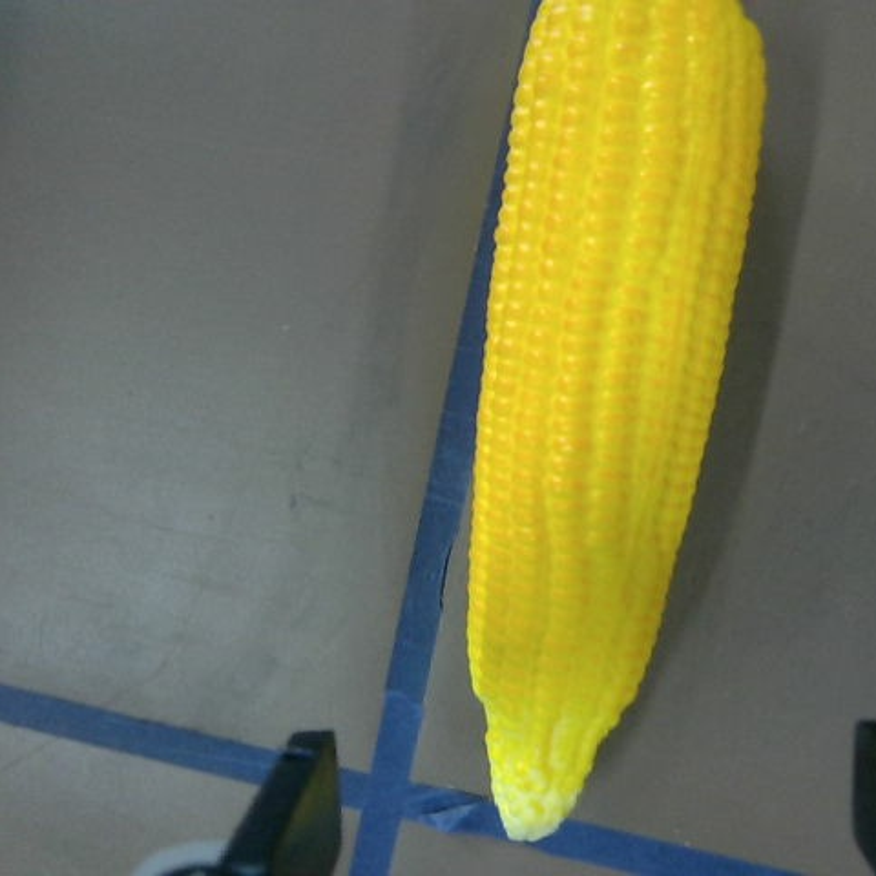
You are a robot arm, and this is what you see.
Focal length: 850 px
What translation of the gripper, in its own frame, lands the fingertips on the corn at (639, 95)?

0.9cm right, 12.1cm up, 0.8cm forward

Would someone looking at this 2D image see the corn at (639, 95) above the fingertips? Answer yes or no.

yes

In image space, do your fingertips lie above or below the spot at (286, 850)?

above

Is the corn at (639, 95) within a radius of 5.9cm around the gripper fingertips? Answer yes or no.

no

